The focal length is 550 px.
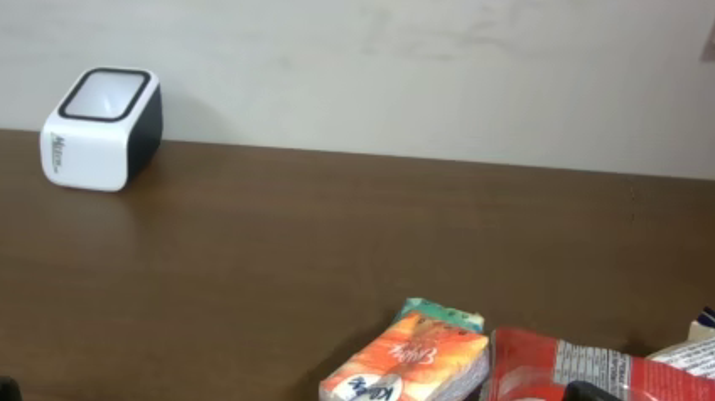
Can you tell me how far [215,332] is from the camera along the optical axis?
35.2cm

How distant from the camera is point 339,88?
60.2 cm

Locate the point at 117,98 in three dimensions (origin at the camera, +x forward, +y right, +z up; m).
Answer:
(0.520, -0.239, 0.102)

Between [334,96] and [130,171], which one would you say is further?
[334,96]

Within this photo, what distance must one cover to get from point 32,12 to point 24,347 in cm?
41.7

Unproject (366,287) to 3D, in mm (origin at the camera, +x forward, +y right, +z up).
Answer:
(412, 6, -65)

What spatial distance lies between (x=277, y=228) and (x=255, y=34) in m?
0.227

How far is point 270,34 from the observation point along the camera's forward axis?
0.575 m

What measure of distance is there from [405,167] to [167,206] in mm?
261

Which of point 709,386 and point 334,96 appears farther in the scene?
point 334,96

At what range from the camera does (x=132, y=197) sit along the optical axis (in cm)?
50.1

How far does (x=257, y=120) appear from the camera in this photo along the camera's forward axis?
2.034 ft

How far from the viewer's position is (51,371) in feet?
1.006

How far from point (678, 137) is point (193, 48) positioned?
52.9cm

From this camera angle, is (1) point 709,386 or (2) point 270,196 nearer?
(1) point 709,386

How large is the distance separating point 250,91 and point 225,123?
1.97 inches

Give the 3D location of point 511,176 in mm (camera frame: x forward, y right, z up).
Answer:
(612, 163, 26)

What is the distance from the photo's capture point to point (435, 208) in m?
0.535

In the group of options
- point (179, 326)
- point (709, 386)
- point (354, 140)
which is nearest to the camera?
point (709, 386)

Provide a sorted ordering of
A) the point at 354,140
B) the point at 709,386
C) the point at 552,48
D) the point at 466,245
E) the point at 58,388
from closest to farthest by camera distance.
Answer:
the point at 709,386, the point at 58,388, the point at 466,245, the point at 552,48, the point at 354,140

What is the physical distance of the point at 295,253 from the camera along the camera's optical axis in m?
0.444

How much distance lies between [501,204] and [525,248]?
7.9cm

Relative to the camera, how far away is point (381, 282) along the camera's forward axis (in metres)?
0.420
